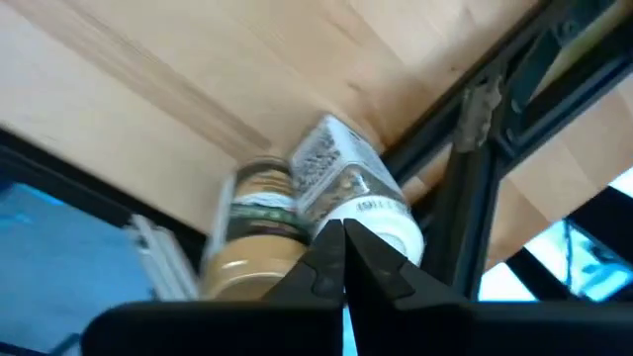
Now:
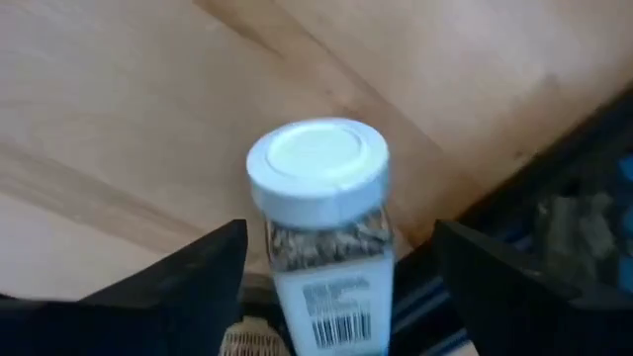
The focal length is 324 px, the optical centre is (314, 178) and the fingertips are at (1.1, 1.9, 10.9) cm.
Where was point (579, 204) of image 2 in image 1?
[487, 86]
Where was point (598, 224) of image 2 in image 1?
[495, 93]
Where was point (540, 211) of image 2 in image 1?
[465, 97]
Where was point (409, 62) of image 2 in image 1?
out of view
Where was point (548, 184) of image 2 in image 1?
[470, 82]
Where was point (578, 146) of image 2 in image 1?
[488, 57]
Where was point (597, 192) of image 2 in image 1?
[497, 77]
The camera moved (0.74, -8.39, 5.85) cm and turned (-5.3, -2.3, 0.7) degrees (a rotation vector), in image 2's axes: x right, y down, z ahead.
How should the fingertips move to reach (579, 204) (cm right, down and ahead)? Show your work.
Same point in image 1: (487, 86)
Lens distortion: small
Corrected for the turn = (487, 86) rotated by (5.3, 2.3, -0.7) degrees = (509, 48)
Disparity in y = 48 − 204 = -156 px
Pixels from centre = 48 − 178 = -130 px
Depth = (focal length × move down − pixels from centre × move ahead) ÷ disparity = (324 × (-8.39) − (-130) × 5.85) ÷ (-156) = (-2718.36 − (-760.5)) ÷ (-156) = -1957.86 ÷ (-156) = 12.6 cm
Right of the camera = (x − centre x) × depth ÷ focal length = (579 − 314) × 12.6 ÷ 324 = 10.3 cm
Down from the camera = (y − centre y) × depth ÷ focal length = (204 − 178) × 12.6 ÷ 324 = 1.0 cm
Offset = (right, down, depth) − fingertips = (10.3, 1.0, 12.6) − (1.1, 1.9, 10.9) = (9.2, -0.9, 1.7) cm
If I closed now, would that point be between the fingertips? no
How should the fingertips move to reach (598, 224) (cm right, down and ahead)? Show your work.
Same point in image 1: (495, 93)
Lens distortion: small
Corrected for the turn = (495, 93) rotated by (5.3, 2.3, -0.7) degrees = (517, 55)
Disparity in y = 55 − 224 = -169 px
Pixels from centre = 55 − 178 = -123 px
Depth = (focal length × move down − pixels from centre × move ahead) ÷ disparity = (324 × (-8.39) − (-123) × 5.85) ÷ (-169) = (-2718.36 − (-719.55)) ÷ (-169) = -1998.81 ÷ (-169) = 11.8 cm
Right of the camera ≈ 10.5 cm
Down from the camera ≈ 1.7 cm
Offset = (right, down, depth) − fingertips = (10.5, 1.7, 11.8) − (1.1, 1.9, 10.9) = (9.4, -0.2, 0.9) cm
If I closed now, would that point be between the fingertips? no
